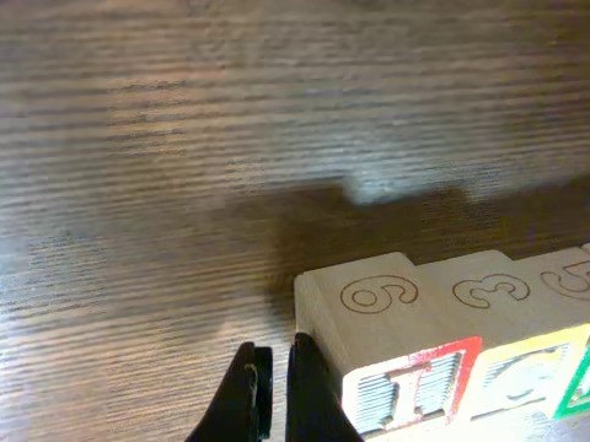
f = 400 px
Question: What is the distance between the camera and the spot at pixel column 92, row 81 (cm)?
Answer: 6.6 cm.

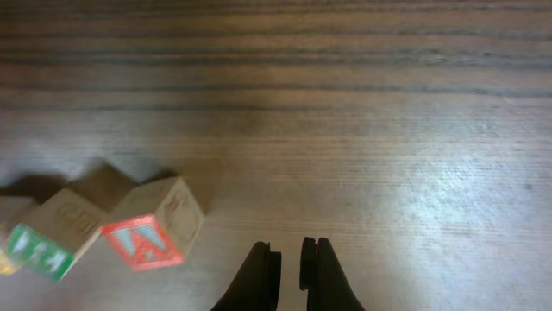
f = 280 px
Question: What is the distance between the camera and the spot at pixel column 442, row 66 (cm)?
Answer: 10.3 cm.

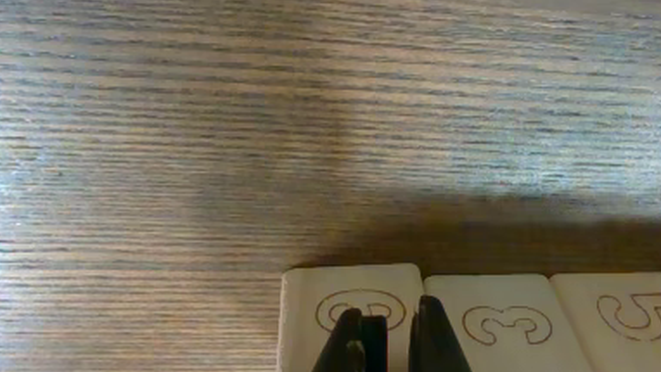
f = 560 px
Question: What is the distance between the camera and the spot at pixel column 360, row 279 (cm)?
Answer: 12.2 cm.

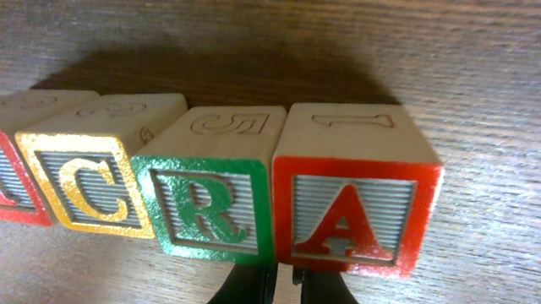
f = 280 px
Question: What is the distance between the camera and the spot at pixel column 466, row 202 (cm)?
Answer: 8.2 cm.

